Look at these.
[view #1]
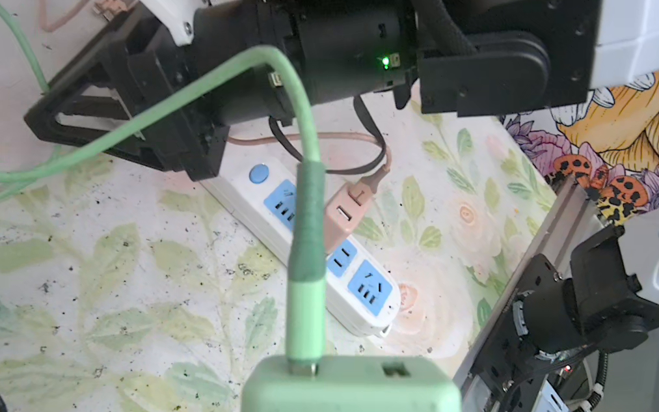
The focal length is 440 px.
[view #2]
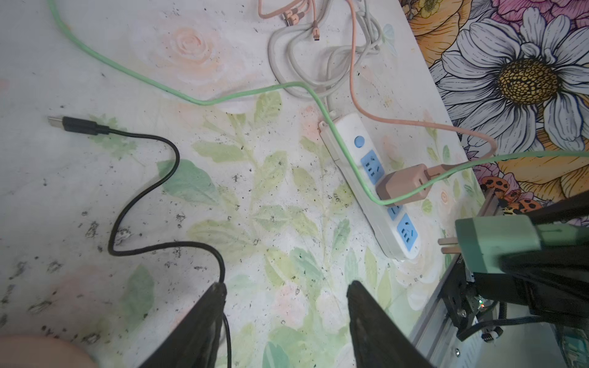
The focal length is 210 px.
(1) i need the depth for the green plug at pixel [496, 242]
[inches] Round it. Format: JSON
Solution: {"value_in": 6}
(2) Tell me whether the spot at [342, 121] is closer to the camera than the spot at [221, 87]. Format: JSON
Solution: {"value": false}
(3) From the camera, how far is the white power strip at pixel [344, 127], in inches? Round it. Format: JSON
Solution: {"value_in": 10}
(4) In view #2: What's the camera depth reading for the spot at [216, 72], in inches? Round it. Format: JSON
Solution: {"value_in": 8}
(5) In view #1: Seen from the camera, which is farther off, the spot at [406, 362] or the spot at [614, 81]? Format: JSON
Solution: {"value": "spot at [614, 81]"}
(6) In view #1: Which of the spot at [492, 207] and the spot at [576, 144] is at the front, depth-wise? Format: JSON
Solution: {"value": "spot at [492, 207]"}
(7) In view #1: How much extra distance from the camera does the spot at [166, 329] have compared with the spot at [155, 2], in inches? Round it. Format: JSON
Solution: {"value_in": 4}
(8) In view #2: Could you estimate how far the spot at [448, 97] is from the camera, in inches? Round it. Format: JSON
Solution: {"value_in": 22}
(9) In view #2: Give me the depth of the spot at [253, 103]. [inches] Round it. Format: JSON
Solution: {"value_in": 9}
